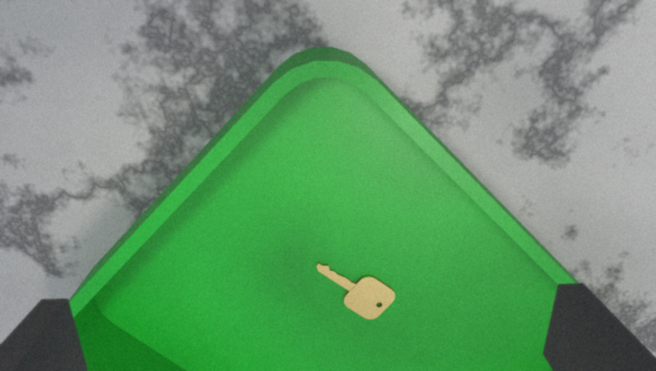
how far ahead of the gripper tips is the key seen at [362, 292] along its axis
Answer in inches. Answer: Around 6.4 in
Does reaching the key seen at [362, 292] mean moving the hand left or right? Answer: Right
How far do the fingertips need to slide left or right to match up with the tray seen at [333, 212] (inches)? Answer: Right by 0.4 in
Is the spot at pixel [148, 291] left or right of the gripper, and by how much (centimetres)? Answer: Left by 10.3 cm
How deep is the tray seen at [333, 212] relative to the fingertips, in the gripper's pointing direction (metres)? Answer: Around 0.167 m
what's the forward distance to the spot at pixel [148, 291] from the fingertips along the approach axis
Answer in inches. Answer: Around 6.5 in
